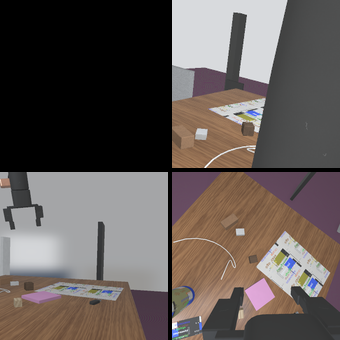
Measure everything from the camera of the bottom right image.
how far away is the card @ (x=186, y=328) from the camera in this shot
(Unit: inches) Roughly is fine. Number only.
12
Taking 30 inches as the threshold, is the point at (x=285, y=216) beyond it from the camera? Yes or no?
no
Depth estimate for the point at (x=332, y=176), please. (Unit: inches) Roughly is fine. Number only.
71
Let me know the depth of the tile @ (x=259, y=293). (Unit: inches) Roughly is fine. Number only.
14
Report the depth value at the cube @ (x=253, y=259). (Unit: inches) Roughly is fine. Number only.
13
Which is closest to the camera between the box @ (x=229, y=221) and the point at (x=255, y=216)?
box @ (x=229, y=221)
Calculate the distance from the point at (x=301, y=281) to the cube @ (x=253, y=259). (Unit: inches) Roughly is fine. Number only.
9
